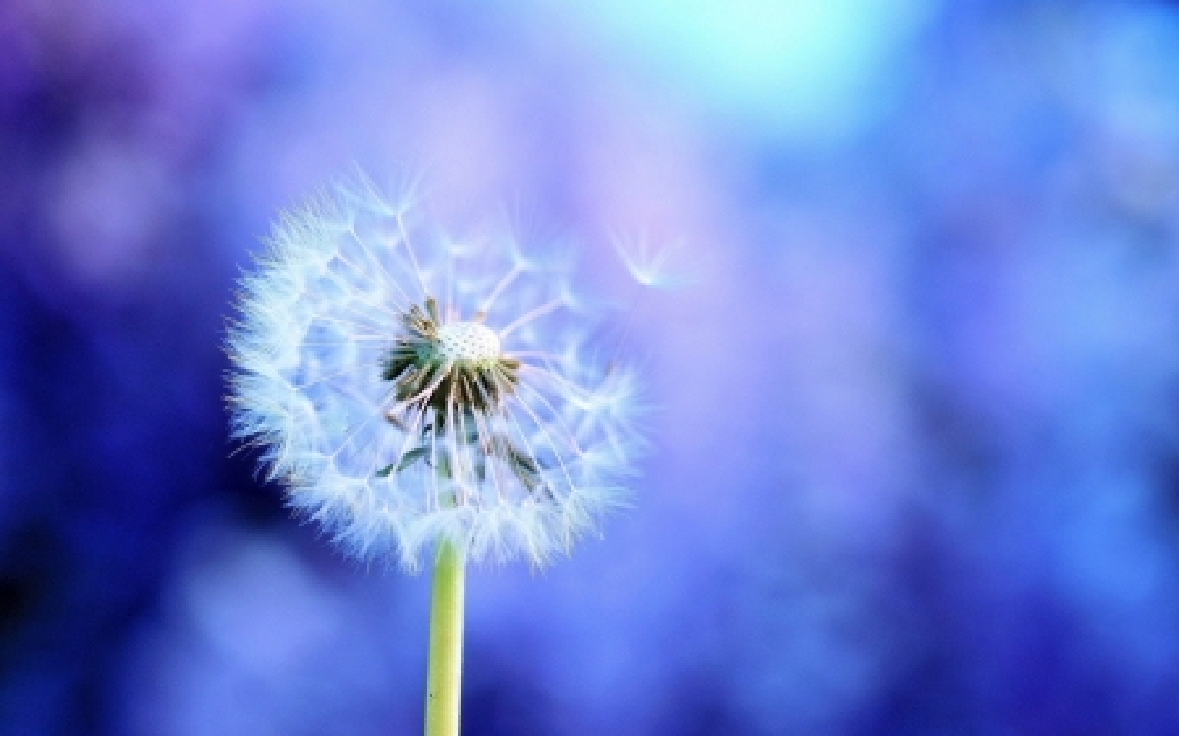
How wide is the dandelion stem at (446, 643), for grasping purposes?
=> 0.003 meters
